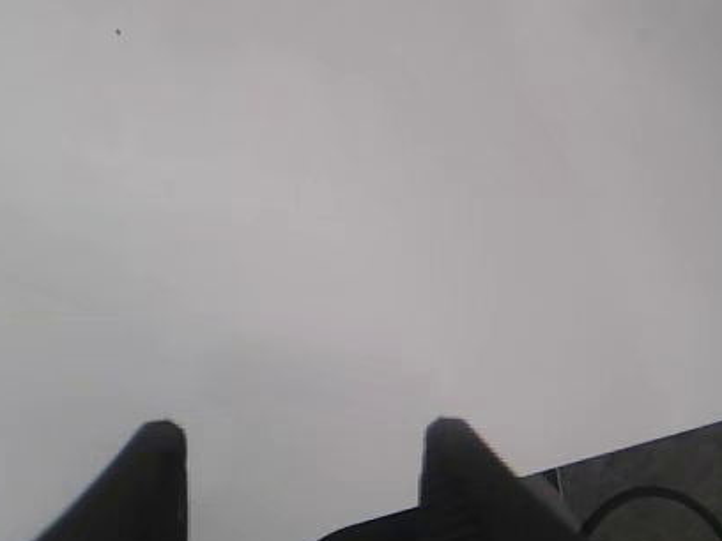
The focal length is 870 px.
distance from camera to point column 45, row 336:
34 cm.
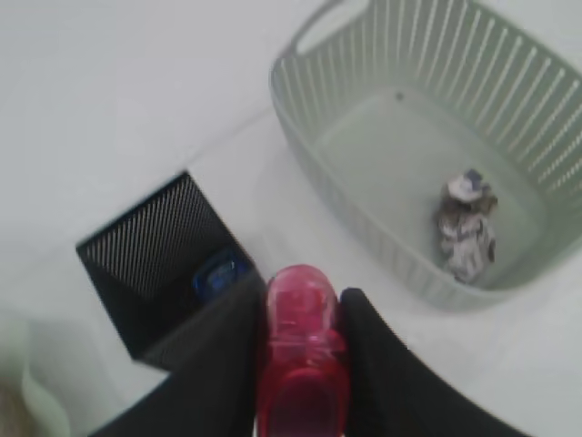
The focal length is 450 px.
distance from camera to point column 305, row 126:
36 cm.
